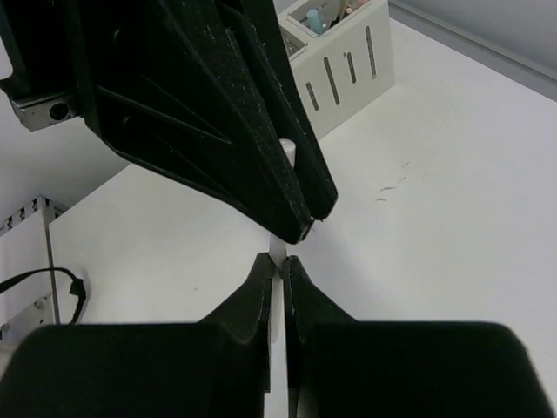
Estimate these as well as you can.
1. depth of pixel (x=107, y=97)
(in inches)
4.2in.
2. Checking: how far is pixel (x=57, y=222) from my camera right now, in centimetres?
61.5cm.
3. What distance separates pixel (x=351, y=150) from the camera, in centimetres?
46.7cm.
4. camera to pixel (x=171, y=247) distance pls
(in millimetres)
494mm.
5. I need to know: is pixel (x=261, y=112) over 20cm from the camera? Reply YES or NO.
NO.
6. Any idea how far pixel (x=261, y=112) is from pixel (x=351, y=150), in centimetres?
38.7cm.
